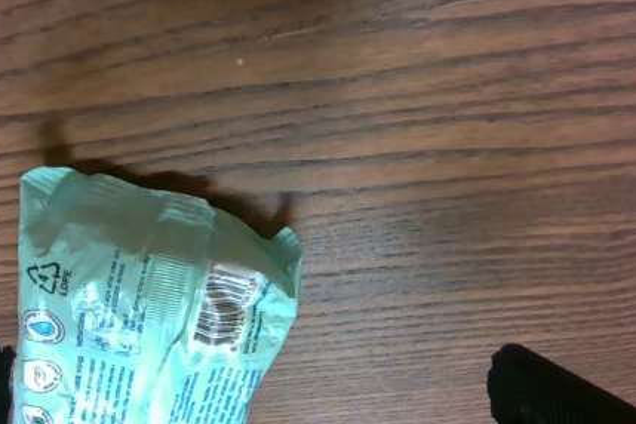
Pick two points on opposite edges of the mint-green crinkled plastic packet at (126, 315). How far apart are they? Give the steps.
Physical size ≈ 7.7 cm
Edges: (18, 312), (292, 321)
Size in the image = √((292 - 18)² + (321 - 312)²) = 274 px
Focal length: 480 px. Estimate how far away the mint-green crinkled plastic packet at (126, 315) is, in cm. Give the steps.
Distance from the camera = focal length × physical size / size in the image = 480 × 7.7 / 274 = 13.5 cm
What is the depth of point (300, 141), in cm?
13.1
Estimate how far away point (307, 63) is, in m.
0.121
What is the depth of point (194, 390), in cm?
14.5
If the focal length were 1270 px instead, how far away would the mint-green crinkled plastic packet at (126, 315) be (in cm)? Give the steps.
Distance from the camera = focal length × physical size / size in the image = 1270 × 7.7 / 274 = 35.7 cm
